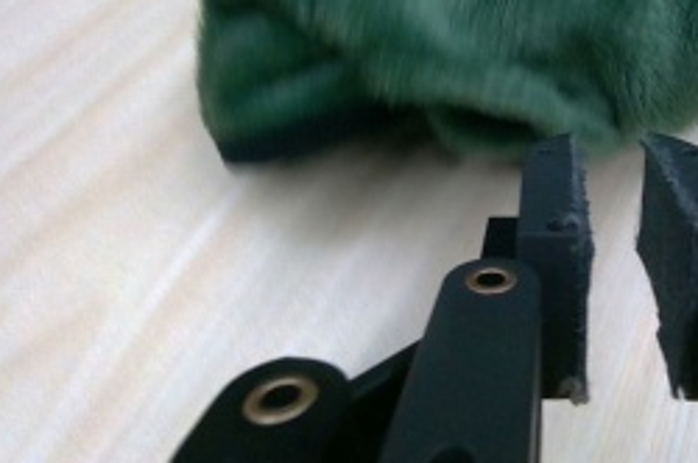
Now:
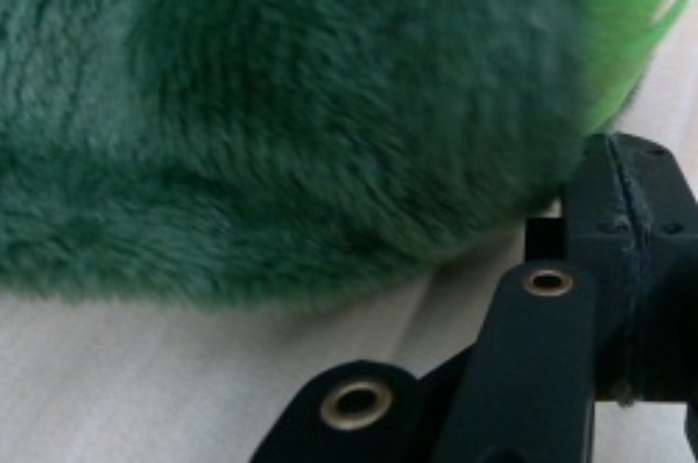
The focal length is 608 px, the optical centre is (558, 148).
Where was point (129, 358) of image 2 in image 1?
[370, 218]
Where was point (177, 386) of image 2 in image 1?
[399, 234]
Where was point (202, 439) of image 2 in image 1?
[417, 264]
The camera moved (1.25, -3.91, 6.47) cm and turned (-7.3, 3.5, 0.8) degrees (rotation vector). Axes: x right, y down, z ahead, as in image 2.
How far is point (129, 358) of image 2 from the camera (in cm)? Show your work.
Match in image 1: (370, 218)
Lens distortion: small
With the camera's turn undone = (370, 218) rotated by (7.3, -3.5, -0.8) degrees = (330, 144)
Disparity in y = 144 - 358 = -214 px
Pixels from centre = 144 - 148 = -4 px
Depth = (focal length * move down - pixels from centre * move ahead) / disparity = (608 * (-3.91) - (-4) * 6.47) / (-214) = (-2377.28 - (-25.88)) / (-214) = -2351.4 / (-214) = 11.0 cm
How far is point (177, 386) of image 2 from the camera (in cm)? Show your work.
Match in image 1: (399, 234)
Lens distortion: small
With the camera's turn undone = (399, 234) rotated by (7.3, -3.5, -0.8) degrees = (361, 159)
Disparity in y = 159 - 386 = -227 px
Pixels from centre = 159 - 148 = 11 px
Depth = (focal length * move down - pixels from centre * move ahead) / disparity = (608 * (-3.91) - 11 * 6.47) / (-227) = (-2377.28 - 71.17) / (-227) = -2448.45 / (-227) = 10.8 cm
